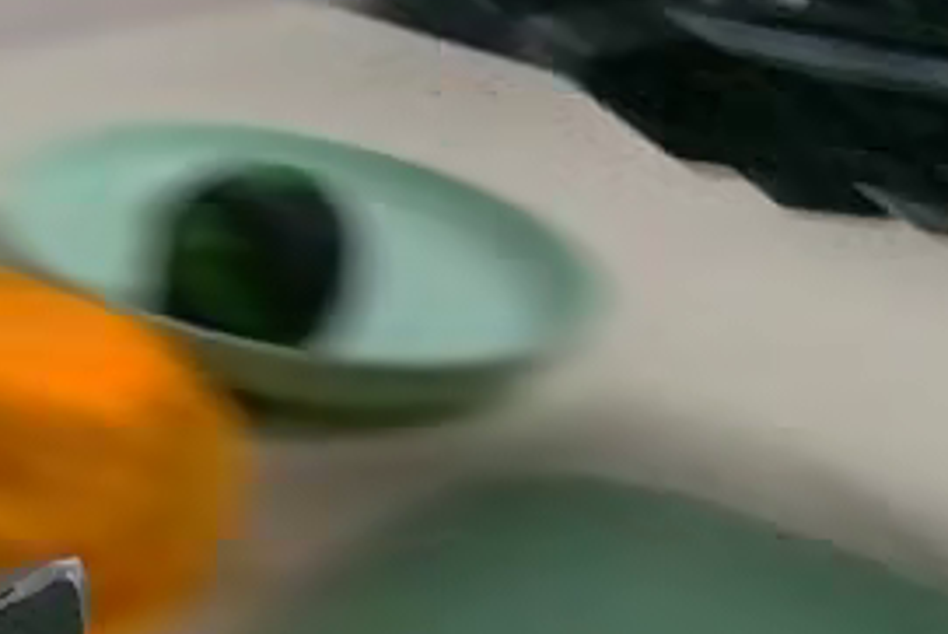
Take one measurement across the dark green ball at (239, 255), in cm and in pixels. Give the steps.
Physical size ≈ 5.4 cm
Edges: (152, 255), (344, 255)
Size in pixels = 344 - 152 = 192 px
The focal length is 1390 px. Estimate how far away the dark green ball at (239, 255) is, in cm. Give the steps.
Depth = focal length · physical size / size in pixels = 1390 · 5.4 / 192 = 39.1 cm
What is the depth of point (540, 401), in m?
0.416
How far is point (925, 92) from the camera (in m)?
0.263
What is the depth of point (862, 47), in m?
0.258
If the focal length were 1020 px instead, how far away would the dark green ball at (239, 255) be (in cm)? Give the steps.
Depth = focal length · physical size / size in pixels = 1020 · 5.4 / 192 = 28.7 cm
